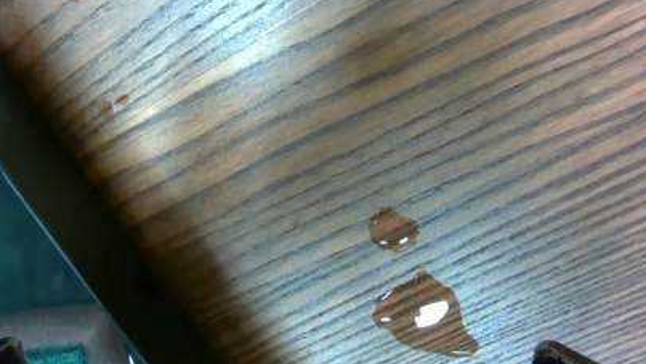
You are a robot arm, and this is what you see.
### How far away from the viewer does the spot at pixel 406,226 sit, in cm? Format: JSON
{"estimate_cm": 16.9}

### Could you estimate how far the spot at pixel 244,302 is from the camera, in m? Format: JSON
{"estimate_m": 0.178}

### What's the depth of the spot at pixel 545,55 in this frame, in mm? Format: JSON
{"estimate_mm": 153}

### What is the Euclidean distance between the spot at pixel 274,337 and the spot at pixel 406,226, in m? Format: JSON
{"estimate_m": 0.061}

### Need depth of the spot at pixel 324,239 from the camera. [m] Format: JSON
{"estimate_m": 0.171}

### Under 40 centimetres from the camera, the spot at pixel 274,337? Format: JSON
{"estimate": true}

